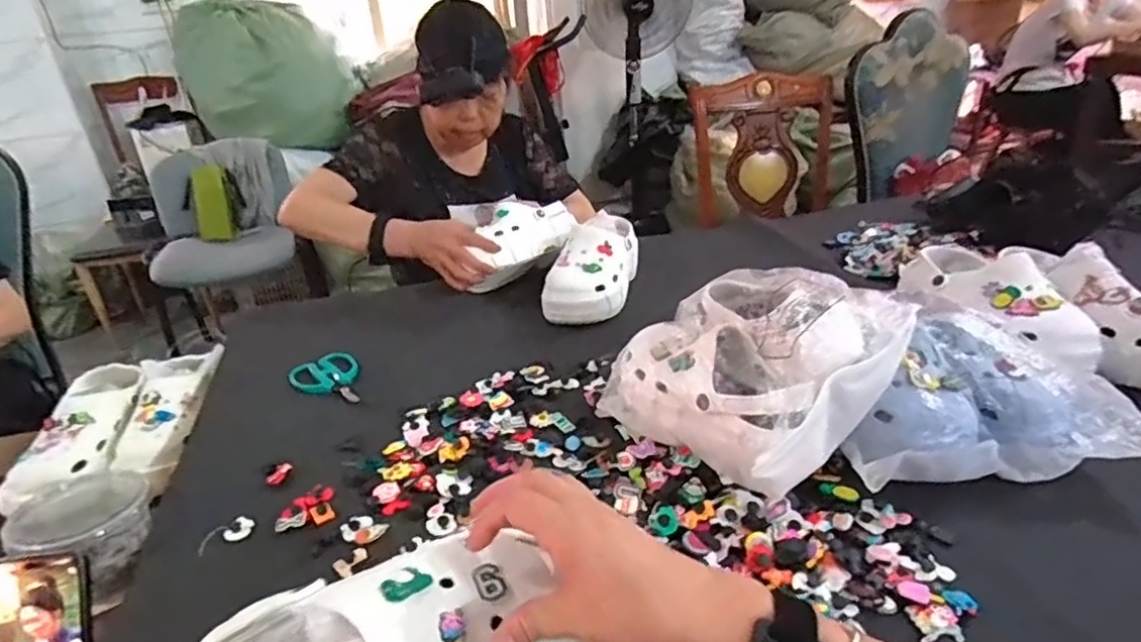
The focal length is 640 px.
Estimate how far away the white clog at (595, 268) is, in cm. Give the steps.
Edge pixels: (599, 212), (598, 322)
True span ≈ 17.0 cm
Span in the image = sqrt((599 - 598)^2 + (322 - 212)^2) = 110 px
Distance = focal length * true span / span in the image = 640 * 17.0 / 110 = 98.9 cm
